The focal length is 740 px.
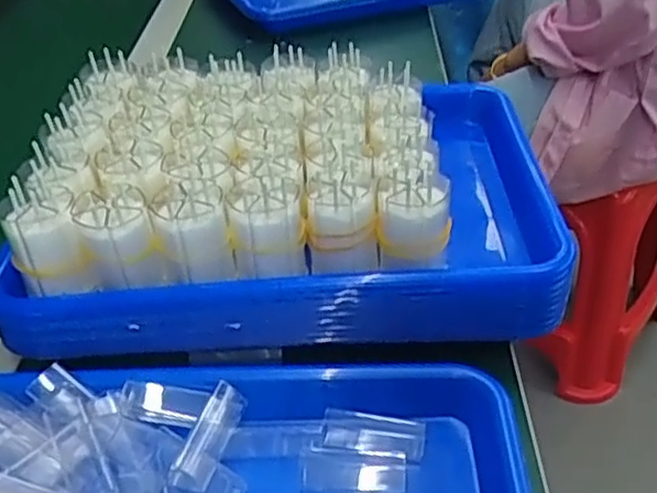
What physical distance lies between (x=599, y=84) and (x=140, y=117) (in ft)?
2.416

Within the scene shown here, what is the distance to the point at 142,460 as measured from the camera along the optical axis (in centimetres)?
36.1

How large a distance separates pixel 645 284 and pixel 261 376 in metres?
1.104

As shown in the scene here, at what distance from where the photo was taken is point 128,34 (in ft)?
3.411

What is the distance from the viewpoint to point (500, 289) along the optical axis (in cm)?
40.5

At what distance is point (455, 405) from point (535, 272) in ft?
0.283

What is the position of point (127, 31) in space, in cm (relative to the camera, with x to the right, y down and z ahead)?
(-27.3, -29.3, 104.6)

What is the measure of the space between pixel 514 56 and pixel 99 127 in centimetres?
82.3

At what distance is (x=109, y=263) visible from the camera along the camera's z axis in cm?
41.2

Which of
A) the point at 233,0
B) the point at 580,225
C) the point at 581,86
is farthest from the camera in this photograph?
the point at 580,225

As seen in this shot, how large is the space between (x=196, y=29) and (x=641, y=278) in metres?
0.878

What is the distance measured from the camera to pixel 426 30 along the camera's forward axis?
953 mm

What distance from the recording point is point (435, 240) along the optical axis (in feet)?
1.337

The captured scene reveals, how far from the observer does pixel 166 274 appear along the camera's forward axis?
0.428m

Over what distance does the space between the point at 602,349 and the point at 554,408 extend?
0.463 feet

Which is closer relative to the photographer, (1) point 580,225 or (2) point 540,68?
(2) point 540,68

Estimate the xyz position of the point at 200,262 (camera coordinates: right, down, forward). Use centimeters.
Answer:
(-6.9, 0.9, 41.0)

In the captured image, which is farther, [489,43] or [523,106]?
[489,43]

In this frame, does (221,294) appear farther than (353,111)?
No

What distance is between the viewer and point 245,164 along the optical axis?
0.441 metres

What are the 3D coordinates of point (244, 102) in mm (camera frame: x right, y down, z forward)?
(-56, -97, 509)

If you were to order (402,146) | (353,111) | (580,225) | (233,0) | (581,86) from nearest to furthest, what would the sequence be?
1. (402,146)
2. (353,111)
3. (233,0)
4. (581,86)
5. (580,225)

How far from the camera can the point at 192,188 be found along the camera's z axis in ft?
1.364
